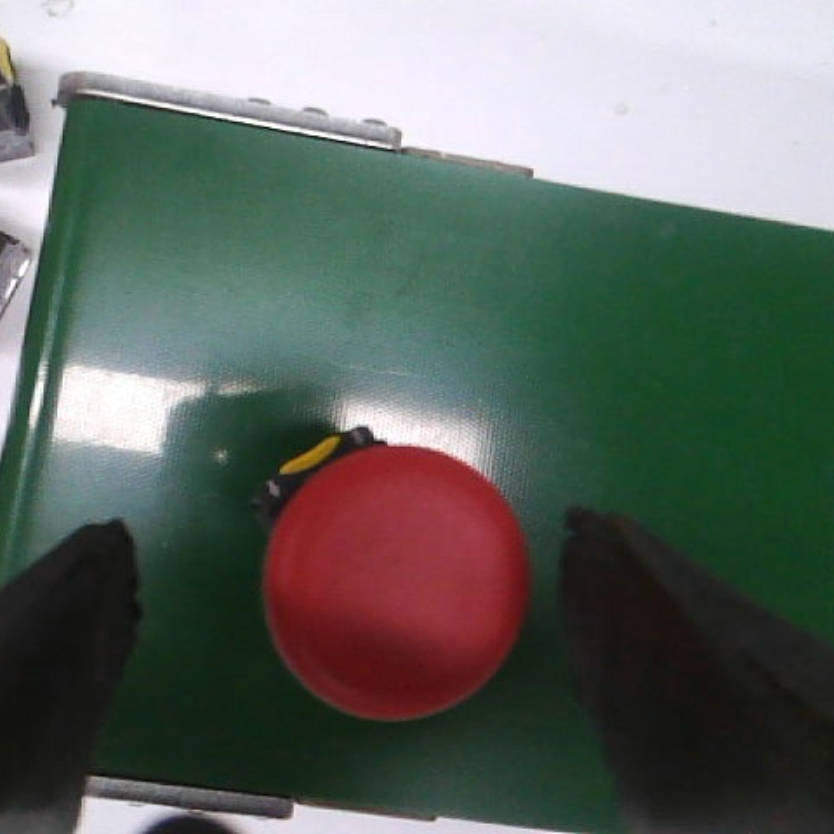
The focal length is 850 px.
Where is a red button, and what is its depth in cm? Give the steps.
Pixel: (398, 569)
Endpoints: (397, 447), (397, 718)
Size in the image = 718 - 447 = 271 px
True size: about 4.0 cm
Depth = focal length * true size / size in the image = 850 * 4.0 / 271 = 12.5 cm
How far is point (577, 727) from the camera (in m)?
0.20
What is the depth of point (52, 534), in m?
0.19
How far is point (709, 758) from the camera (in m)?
0.08
